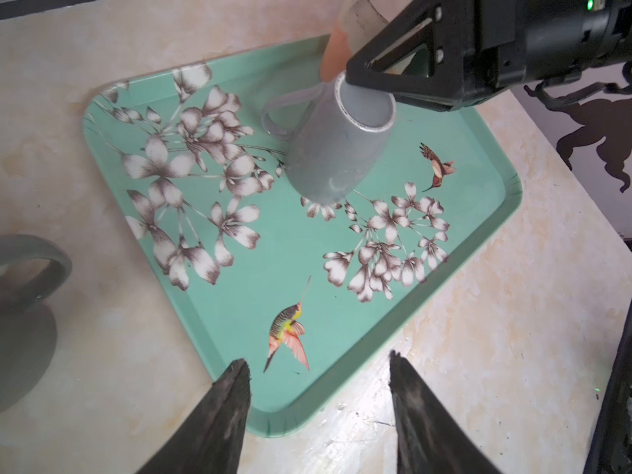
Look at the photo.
How far away from the viewer does the handle located at (x=16, y=244) sit in inches? Format: JSON
Answer: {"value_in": 4.9}
Give the sideways, vertical and forward/back distances from the fingertips to the mug located at (x=337, y=139). Use inches. Format: JSON Count left and down and forward as positive.
Answer: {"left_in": -0.7, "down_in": -2.1, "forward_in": 5.9}
gripper axis vs the green flowered tray located at (x=235, y=241): inside 2 inches? Format: JSON
Answer: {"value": false}
From where this photo was taken, how far away is the green flowered tray located at (x=235, y=241) in inches? Format: JSON
Answer: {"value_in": 9.5}
Which one, up or down in the camera frame, makes the tool point straight at the handle located at (x=16, y=244)? Format: JSON
Answer: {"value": "up"}
Which direction, left or right, aligns the end effector with the handle located at (x=16, y=244)? Format: JSON
Answer: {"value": "left"}
